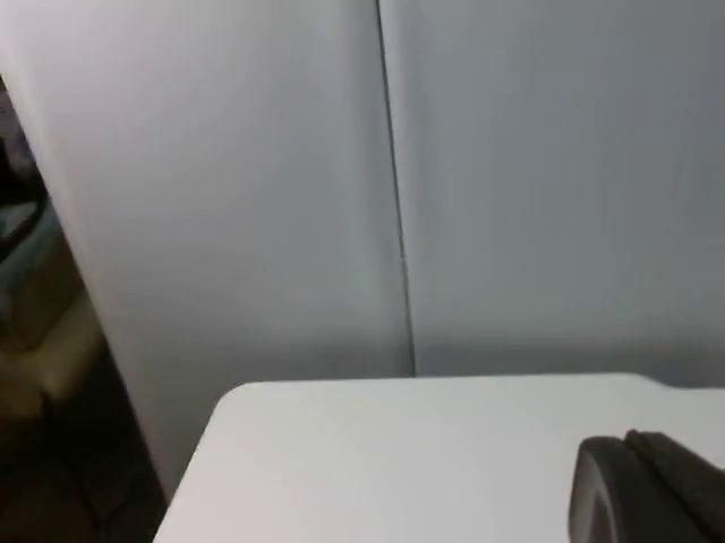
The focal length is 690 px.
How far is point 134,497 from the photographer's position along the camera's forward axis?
1.910 m

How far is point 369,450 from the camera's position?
72.9cm

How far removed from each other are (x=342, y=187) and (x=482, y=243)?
0.166 m

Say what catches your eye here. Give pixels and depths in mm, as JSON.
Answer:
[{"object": "grey partition wall", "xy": [228, 170], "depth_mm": 746}]

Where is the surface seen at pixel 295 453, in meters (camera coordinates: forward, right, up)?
(0.741, -0.076, -0.180)

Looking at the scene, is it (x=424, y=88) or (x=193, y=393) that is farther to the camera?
(x=193, y=393)

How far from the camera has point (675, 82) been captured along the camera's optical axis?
25.39 inches

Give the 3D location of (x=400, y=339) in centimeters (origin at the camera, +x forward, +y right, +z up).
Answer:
(85.6, 4.1, -6.9)

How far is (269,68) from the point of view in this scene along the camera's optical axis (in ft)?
2.218

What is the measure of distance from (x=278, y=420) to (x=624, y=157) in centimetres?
46.2

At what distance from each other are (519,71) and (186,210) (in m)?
0.386

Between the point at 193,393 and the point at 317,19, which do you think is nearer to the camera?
the point at 317,19

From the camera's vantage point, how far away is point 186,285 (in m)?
0.841

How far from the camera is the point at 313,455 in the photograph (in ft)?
2.409

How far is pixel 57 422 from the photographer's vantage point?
1.738 m

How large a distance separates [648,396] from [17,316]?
4.515 ft

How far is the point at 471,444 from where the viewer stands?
2.349 ft
